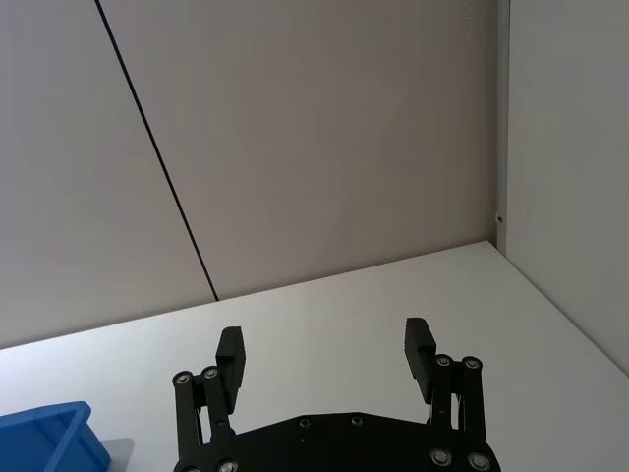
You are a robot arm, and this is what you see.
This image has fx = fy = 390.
Question: Depth-wise, which is further back, the spot at pixel 253,342 or the spot at pixel 209,452?
A: the spot at pixel 209,452 B: the spot at pixel 253,342
Answer: B

Question: Depth-wise, which is further back, the spot at pixel 618,257 or the spot at pixel 105,307?
A: the spot at pixel 105,307 B: the spot at pixel 618,257
Answer: A

Question: Depth-wise, which is further back, the spot at pixel 204,62 or the spot at pixel 613,413?
A: the spot at pixel 204,62 B: the spot at pixel 613,413
Answer: A

Question: What's the distance to the spot at pixel 557,78 from the camera position?
A: 22.1 cm B: 13.7 cm C: 35.5 cm D: 8.5 cm
Answer: C

Question: Distance of the spot at pixel 618,257 relative to the spot at pixel 557,78?
A: 17.1 cm B: 8.4 cm
Answer: A

